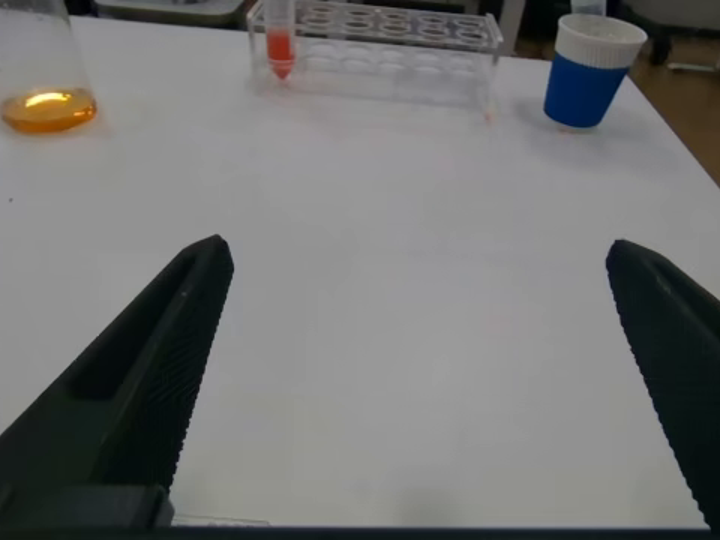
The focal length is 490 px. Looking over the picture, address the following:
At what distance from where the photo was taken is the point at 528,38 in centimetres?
292.8

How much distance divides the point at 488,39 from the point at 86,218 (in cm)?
38.9

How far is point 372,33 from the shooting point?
1.541 feet

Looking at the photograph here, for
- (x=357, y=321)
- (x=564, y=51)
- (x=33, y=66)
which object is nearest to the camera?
(x=357, y=321)

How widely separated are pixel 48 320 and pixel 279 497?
17.0 centimetres

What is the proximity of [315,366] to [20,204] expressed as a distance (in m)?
0.253

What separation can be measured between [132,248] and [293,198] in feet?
0.384

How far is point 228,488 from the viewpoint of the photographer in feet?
0.712

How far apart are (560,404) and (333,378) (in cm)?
12.2

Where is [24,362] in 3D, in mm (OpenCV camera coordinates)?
(-174, 48, 259)

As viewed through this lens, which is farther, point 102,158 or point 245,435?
point 102,158

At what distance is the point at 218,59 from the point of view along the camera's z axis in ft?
1.831

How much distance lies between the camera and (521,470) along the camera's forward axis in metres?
0.227

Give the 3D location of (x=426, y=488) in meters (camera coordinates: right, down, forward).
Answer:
(0.031, 0.100, 0.220)

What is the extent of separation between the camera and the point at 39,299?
0.953 ft

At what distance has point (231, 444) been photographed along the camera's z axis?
0.231m

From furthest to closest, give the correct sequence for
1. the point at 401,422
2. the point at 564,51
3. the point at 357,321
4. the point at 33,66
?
the point at 564,51 > the point at 33,66 > the point at 357,321 > the point at 401,422

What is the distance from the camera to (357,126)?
46.2 centimetres

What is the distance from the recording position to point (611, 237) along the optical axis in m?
0.358

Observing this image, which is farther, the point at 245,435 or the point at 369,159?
the point at 369,159

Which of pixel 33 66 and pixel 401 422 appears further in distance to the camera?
pixel 33 66

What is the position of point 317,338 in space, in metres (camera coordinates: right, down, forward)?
(-0.024, 0.039, 0.279)

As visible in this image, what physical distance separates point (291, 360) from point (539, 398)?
0.135 metres
